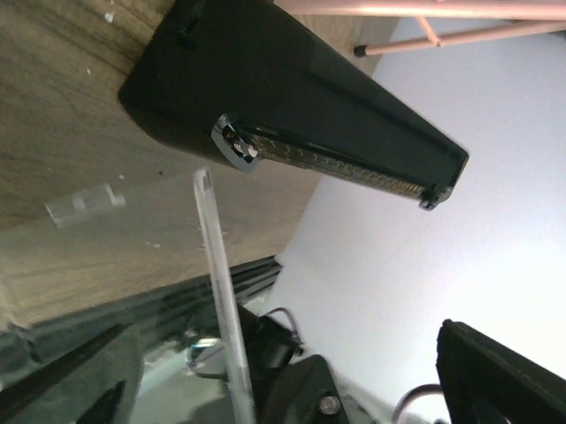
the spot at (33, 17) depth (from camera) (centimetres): 15.2
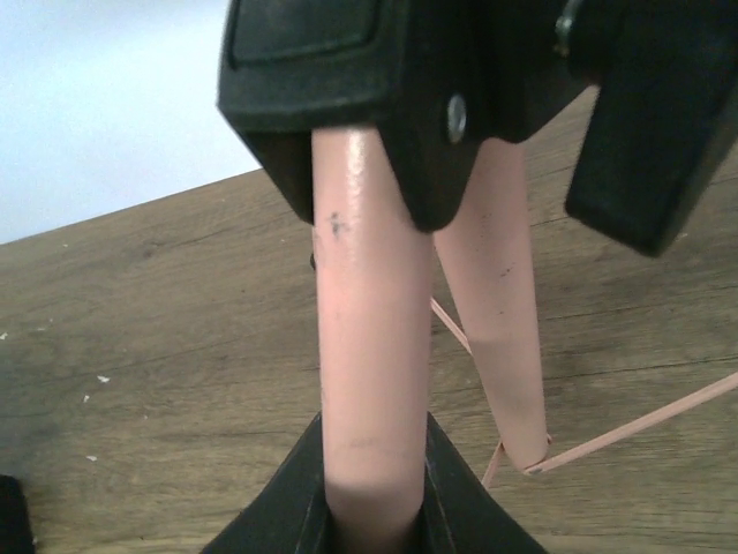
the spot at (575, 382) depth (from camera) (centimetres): 25.8
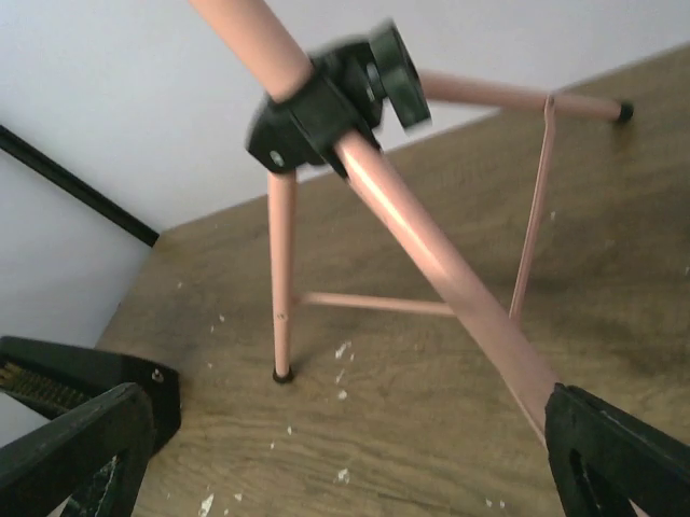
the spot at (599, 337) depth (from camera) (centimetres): 27.7
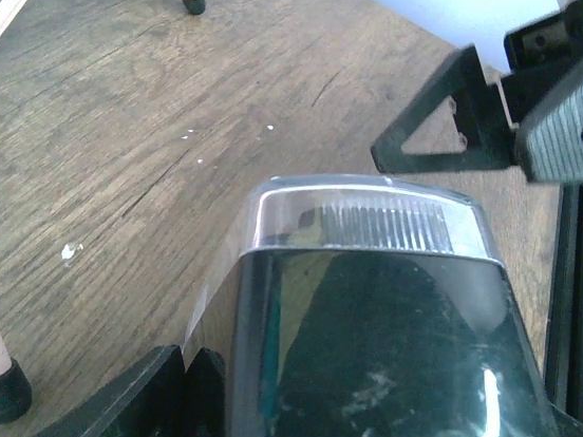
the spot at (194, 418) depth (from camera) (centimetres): 8.1
